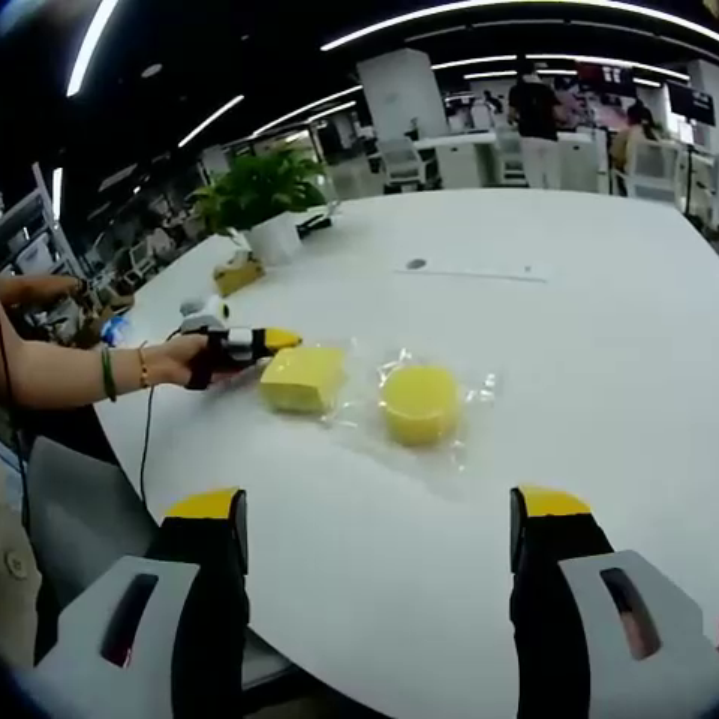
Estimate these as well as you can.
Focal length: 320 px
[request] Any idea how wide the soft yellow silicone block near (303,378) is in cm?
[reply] 10.1
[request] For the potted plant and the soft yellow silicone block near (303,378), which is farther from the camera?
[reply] potted plant
